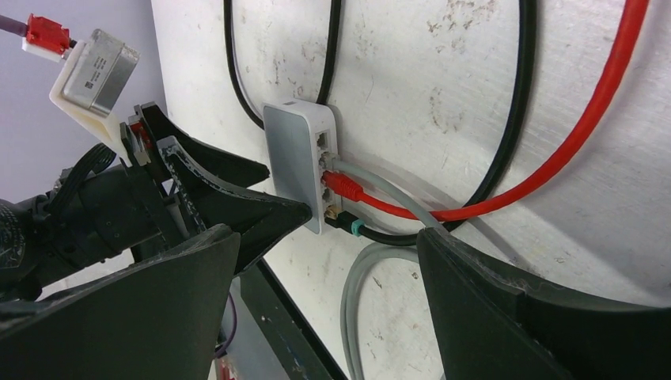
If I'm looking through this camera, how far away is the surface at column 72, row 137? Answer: ~65.2 centimeters.
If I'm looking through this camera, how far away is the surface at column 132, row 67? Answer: ~19.7 centimeters.
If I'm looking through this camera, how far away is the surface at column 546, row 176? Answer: ~14.0 centimeters.
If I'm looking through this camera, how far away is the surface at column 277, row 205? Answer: ~24.7 centimeters.
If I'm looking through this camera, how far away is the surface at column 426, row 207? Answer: ~20.9 centimeters.
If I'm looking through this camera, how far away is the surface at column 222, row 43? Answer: ~38.5 centimeters.
